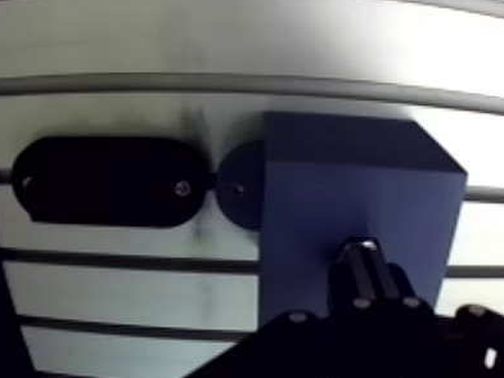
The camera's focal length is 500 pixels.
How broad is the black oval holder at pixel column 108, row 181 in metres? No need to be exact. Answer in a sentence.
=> Width-wise, the black oval holder at pixel column 108, row 181 comes in at 0.04 m.
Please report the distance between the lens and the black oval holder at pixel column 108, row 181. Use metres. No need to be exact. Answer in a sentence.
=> The distance from the camera to the black oval holder at pixel column 108, row 181 is 0.23 m.
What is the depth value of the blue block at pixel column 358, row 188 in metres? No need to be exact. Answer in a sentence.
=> The blue block at pixel column 358, row 188 has a depth from the camera of 0.17 m.
